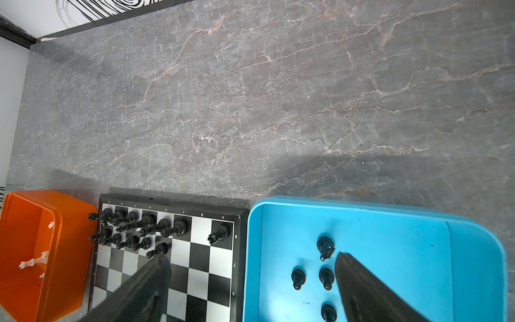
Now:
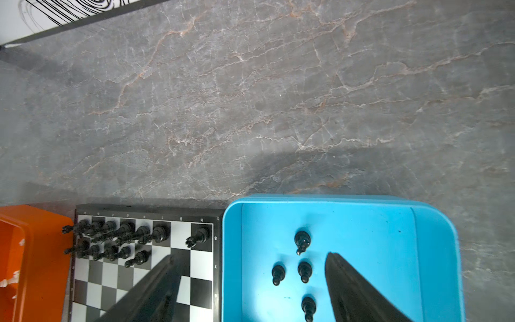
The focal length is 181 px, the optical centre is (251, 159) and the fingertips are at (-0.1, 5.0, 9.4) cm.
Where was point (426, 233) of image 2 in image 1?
[463, 250]
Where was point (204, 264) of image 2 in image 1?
[223, 261]
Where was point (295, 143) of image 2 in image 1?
[322, 147]
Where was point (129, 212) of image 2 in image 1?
[151, 204]
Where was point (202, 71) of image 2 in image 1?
[229, 70]
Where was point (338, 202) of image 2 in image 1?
[366, 210]
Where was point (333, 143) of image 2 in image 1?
[362, 149]
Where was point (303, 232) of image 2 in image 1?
[327, 238]
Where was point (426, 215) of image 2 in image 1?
[465, 231]
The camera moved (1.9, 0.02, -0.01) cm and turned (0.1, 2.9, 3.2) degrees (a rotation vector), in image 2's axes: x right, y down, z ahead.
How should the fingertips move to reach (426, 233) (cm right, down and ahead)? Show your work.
In image 1: (463, 250)
Lens distortion: small
Corrected for the turn = (463, 250) rotated by (-0.1, -2.9, -3.2) degrees = (447, 234)
Shift in x = 447 - 426 = 21 px
Pixels from centre = 447 - 251 = 196 px
Depth = (focal length * move right - pixels from centre * move ahead) / shift = (181 * 1.9 - 196 * (-0.01)) / 21 = (343.9 - (-1.96)) / 21 = 345.86 / 21 = 16.5 cm
Right of the camera: about 16.0 cm
Down from the camera: about 6.3 cm
From the fingertips = (right, down, depth) - fingertips = (16.0, 6.3, 16.5) - (-0.1, 5.0, 9.4) = (16.1, 1.3, 7.1) cm
Between the fingers? no
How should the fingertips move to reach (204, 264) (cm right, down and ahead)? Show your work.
In image 1: (223, 261)
Lens distortion: small
Corrected for the turn = (223, 261) rotated by (-0.1, -2.9, -3.2) degrees = (219, 264)
Shift in x = 219 - 204 = 15 px
Pixels from centre = 219 - 251 = -32 px
Depth = (focal length * move right - pixels from centre * move ahead) / shift = (181 * 1.9 - (-32) * (-0.01)) / 15 = (343.9 - 0.32) / 15 = 343.58 / 15 = 22.9 cm
Right of the camera: about -6.0 cm
Down from the camera: about 12.4 cm
From the fingertips = (right, down, depth) - fingertips = (-6.0, 12.4, 22.9) - (-0.1, 5.0, 9.4) = (-5.9, 7.4, 13.5) cm
Between the fingers? no
